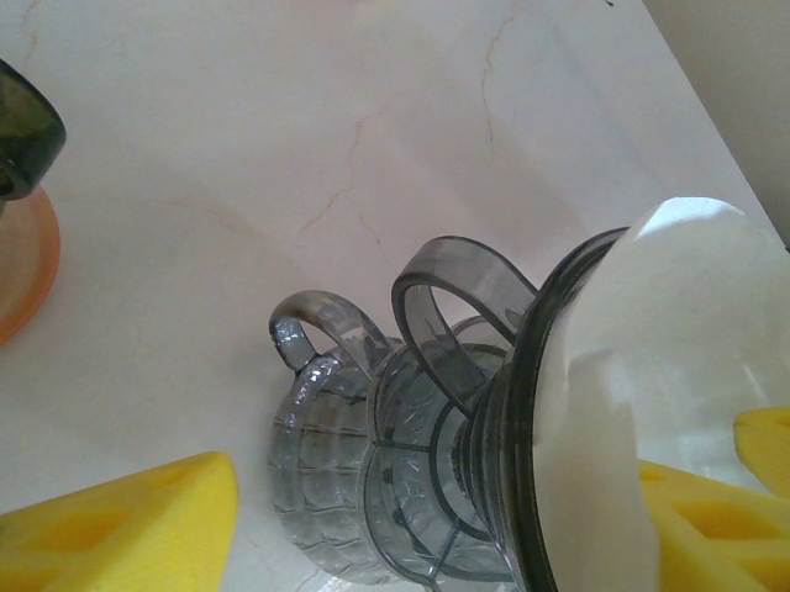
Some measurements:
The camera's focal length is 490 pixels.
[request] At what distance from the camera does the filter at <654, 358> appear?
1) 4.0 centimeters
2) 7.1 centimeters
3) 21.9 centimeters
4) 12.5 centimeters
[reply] 4) 12.5 centimeters
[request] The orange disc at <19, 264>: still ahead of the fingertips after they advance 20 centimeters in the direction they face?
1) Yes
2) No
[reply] 2) No
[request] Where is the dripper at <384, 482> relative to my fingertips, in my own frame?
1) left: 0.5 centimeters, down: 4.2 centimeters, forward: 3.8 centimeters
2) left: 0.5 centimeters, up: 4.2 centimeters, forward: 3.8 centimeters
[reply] 1) left: 0.5 centimeters, down: 4.2 centimeters, forward: 3.8 centimeters
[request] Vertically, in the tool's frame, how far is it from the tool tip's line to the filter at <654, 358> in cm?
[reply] Up: 0.3 centimeters.
